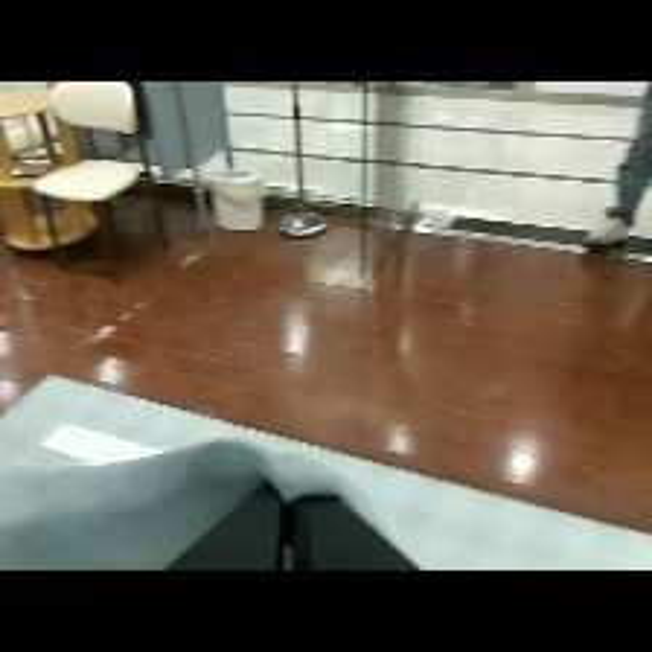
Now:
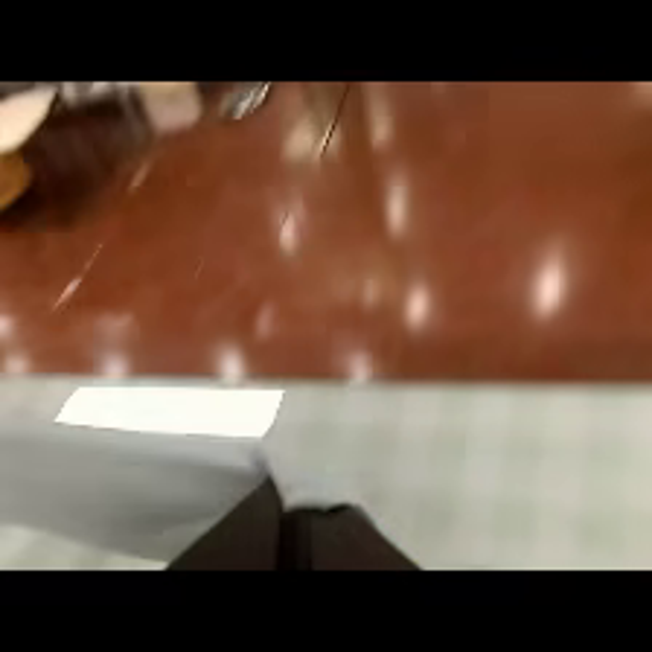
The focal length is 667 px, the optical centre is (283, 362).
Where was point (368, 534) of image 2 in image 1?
on the gripper
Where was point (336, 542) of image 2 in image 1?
on the gripper
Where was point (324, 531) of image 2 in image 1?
on the gripper
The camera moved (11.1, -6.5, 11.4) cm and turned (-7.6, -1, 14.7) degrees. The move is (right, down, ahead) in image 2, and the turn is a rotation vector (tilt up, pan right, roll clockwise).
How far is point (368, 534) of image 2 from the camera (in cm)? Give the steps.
Match in image 1: it moves with the camera, so can't triangulate
Depth by eye ≈ 14.7 cm
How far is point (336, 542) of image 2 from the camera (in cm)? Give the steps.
Match in image 1: it moves with the camera, so can't triangulate
Depth by eye ≈ 14.7 cm
